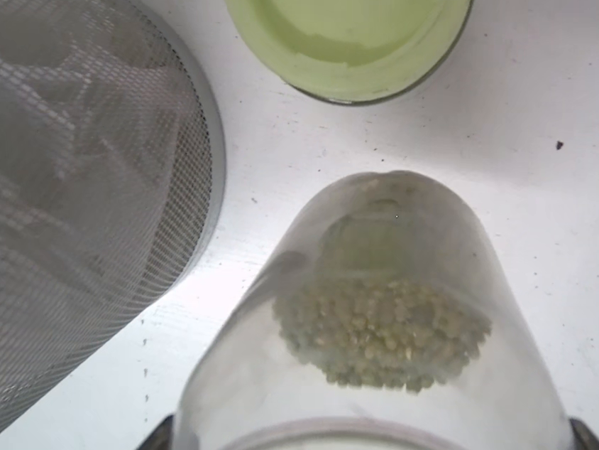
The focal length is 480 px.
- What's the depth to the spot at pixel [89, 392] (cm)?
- about 33.8 centimetres
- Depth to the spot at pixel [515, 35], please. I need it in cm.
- about 22.3 centimetres
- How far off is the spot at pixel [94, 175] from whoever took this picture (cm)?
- about 18.9 centimetres
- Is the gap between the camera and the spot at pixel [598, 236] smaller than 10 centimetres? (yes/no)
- no
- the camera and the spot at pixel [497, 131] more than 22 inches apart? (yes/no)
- no
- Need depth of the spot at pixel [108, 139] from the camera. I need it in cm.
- about 19.6 centimetres
